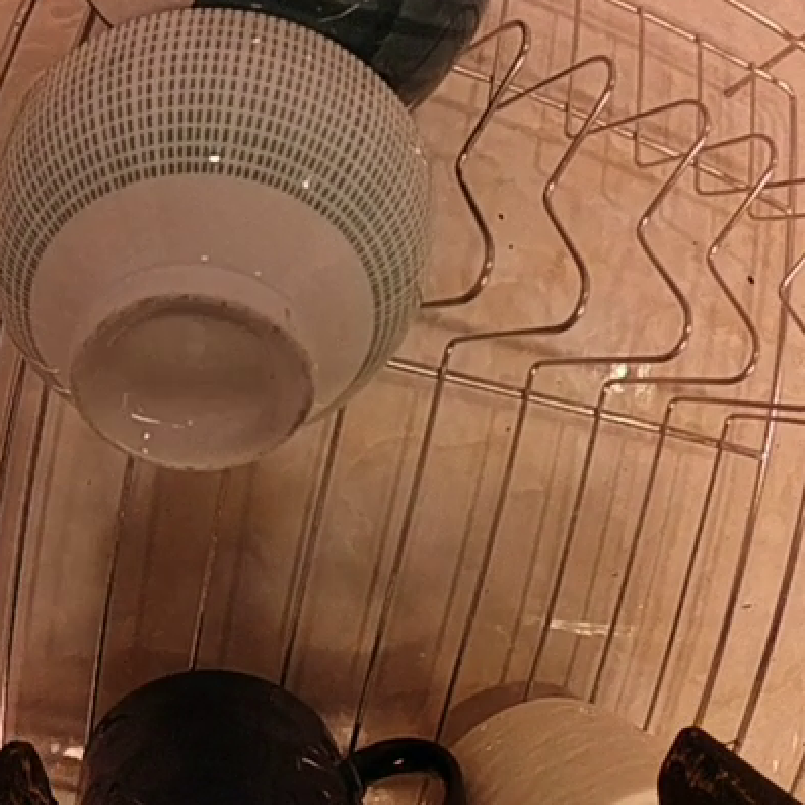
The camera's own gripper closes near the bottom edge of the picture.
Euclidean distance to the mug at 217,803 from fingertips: 7 cm
